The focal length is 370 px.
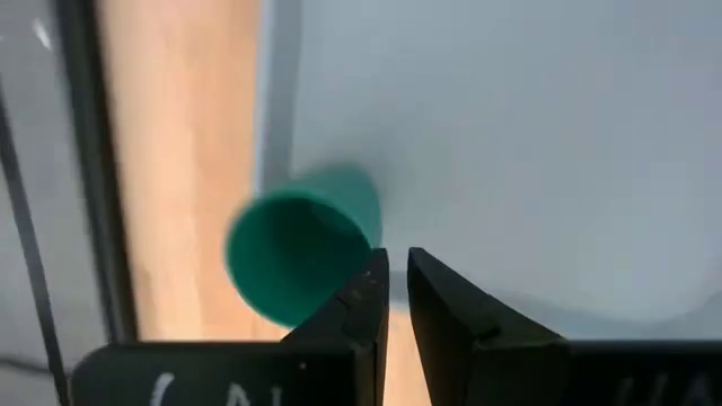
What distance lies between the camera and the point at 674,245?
0.769ft

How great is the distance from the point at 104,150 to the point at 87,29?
0.257 ft

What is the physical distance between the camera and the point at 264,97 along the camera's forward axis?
0.231 metres

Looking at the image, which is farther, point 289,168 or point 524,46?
point 289,168

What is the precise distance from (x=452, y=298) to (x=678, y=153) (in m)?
0.227

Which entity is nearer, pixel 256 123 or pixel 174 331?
pixel 256 123

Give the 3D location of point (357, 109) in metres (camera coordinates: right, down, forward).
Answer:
(-0.004, -0.062, 0.234)

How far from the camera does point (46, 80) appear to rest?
242mm

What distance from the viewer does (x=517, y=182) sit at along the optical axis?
0.766ft

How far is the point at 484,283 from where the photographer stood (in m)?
0.261

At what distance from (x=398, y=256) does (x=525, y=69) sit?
144 mm

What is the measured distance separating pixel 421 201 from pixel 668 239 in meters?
0.161

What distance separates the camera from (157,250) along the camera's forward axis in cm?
29.0

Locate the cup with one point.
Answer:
[300,254]

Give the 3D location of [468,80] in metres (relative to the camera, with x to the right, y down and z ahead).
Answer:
(0.062, -0.075, 0.217)

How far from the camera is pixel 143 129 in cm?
25.7

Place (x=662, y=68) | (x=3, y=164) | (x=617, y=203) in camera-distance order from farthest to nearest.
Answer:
(x=3, y=164), (x=617, y=203), (x=662, y=68)

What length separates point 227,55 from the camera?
233 mm
